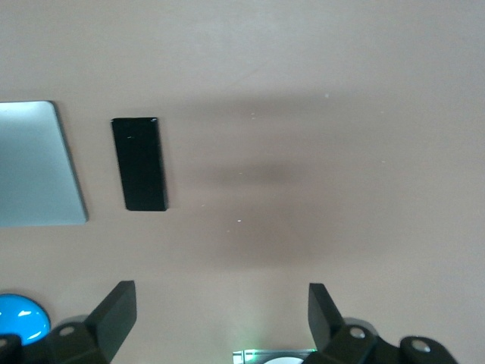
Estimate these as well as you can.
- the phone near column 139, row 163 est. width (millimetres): 73
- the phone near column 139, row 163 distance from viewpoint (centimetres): 46.9
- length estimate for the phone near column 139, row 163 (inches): 6.2
